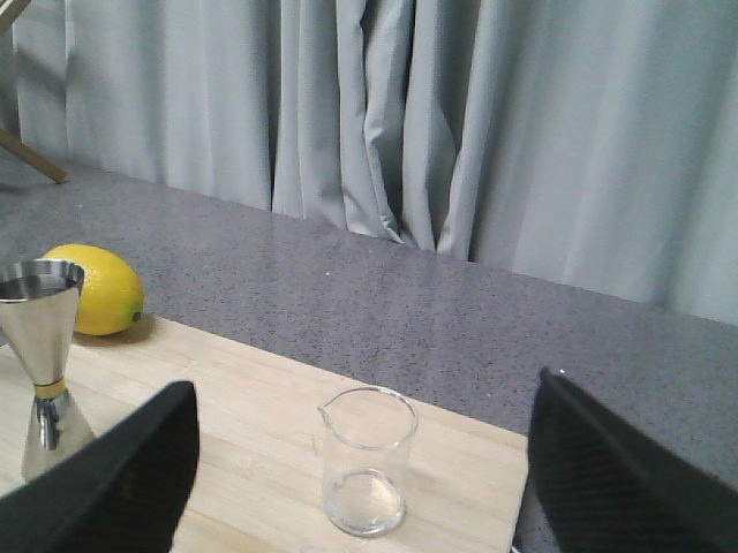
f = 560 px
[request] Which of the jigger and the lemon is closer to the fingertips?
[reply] jigger
